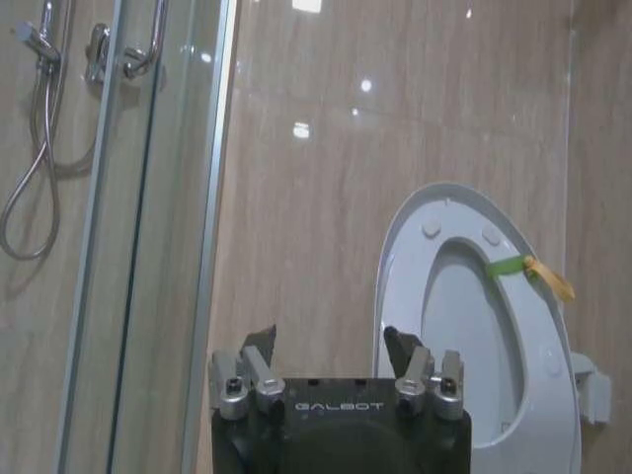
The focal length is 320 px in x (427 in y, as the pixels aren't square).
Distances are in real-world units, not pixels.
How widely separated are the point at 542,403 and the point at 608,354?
430mm

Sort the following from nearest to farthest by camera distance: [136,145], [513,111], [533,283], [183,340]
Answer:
[136,145]
[533,283]
[183,340]
[513,111]

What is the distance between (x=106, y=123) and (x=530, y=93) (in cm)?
118.0

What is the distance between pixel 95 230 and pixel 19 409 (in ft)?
2.44

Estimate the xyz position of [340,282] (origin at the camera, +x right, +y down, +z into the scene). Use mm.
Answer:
(63, 98, 922)

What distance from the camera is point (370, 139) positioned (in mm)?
961

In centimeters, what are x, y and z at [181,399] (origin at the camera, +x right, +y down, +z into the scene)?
(-30.4, 27.0, 70.3)

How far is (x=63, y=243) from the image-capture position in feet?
2.96

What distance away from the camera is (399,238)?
0.67 meters

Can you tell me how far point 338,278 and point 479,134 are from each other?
22.37 inches

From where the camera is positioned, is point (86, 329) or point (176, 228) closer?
point (86, 329)

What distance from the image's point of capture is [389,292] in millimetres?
630

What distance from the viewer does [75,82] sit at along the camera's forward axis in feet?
3.08

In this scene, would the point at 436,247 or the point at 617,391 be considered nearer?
the point at 436,247

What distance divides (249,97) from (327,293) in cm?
48.6

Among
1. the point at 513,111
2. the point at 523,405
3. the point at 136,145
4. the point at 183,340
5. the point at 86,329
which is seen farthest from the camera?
the point at 513,111

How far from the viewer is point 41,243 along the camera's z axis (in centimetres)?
89.4

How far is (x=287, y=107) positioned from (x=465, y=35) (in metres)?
0.62

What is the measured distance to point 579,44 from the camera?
102.4cm

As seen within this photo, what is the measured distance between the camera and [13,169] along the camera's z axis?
907mm

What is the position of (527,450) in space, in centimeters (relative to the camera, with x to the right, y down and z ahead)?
(39.1, 29.8, 58.3)

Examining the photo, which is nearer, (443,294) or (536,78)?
(443,294)

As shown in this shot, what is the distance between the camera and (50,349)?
34.34 inches
